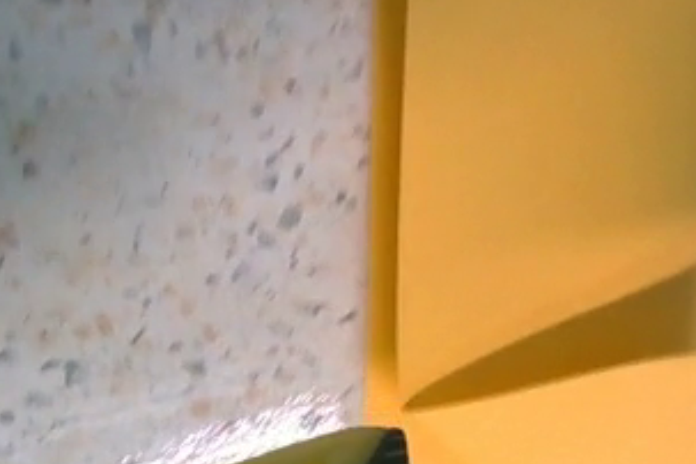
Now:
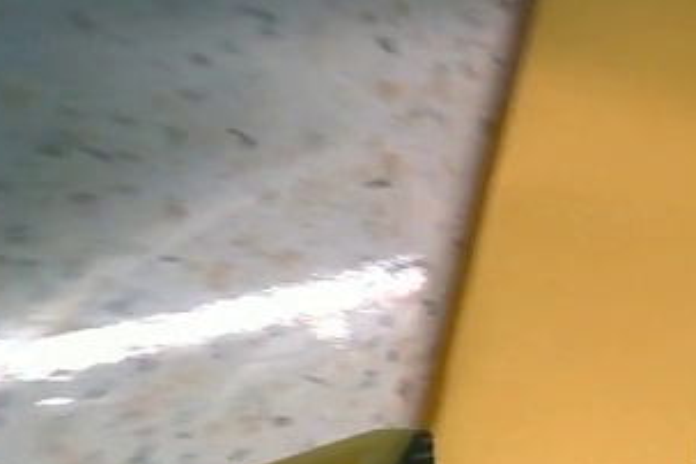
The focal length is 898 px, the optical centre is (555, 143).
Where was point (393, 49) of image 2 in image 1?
[204, 370]
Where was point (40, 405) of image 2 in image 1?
out of view
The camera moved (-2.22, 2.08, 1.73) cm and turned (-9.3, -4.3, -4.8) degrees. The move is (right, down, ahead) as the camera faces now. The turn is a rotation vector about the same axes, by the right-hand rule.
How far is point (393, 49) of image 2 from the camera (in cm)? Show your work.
Same point in image 1: (204, 370)
Lens distortion: small
Corrected for the turn = (204, 370) rotated by (9.3, 4.3, 4.8) degrees = (276, 190)
Shift in y = 190 − 49 = 141 px
Pixels from centre = 190 − 143 = 47 px
Depth = (focal length × move down − pixels from centre × move ahead) / shift = (898 × 2.08 − 47 × 1.73) / 141 = (1867.84 − 81.31) / 141 = 1786.53 / 141 = 12.7 cm
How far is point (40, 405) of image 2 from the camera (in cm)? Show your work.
Same point in image 1: out of view, so can't triangulate
Estimated depth ≈ 11.0 cm
